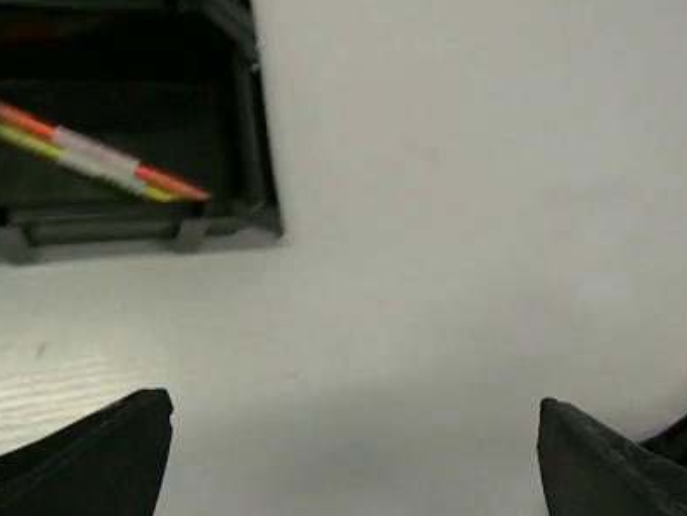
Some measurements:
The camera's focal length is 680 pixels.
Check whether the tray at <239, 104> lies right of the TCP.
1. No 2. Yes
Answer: 1.
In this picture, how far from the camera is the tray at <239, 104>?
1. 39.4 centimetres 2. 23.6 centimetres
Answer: 1.
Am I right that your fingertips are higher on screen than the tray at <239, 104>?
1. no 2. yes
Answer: 1.
